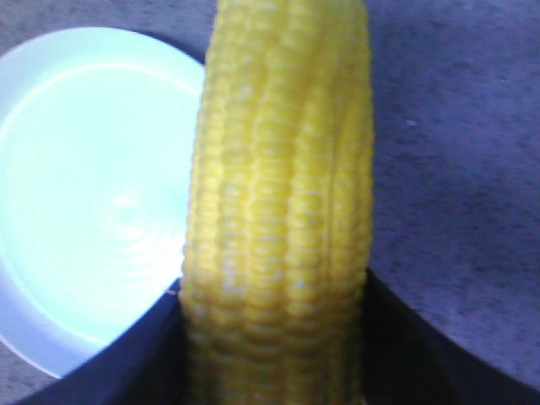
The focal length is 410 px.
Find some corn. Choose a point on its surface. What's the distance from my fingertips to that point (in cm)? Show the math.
Where the fingertips would meet: pixel (277, 306), depth ~ 11.7 cm
Corn: pixel (276, 253), depth ~ 8.7 cm
Ahead = object depth - fingertip depth = 8.7 - 11.7 = -3.0 cm
Right of the fingertips ~ -0.1 cm
Down from the fingertips ~ -1.9 cm
Total distance = sqrt(ahead**2 + right**2 + down**2) = sqrt((-3.0)**2 + (-0.1)**2 + (-1.9)**2) = 3.6 cm
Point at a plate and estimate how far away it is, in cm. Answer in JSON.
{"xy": [99, 101], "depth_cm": 22.8}
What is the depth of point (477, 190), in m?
0.209
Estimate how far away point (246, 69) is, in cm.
9.0
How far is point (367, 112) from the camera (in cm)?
9.7
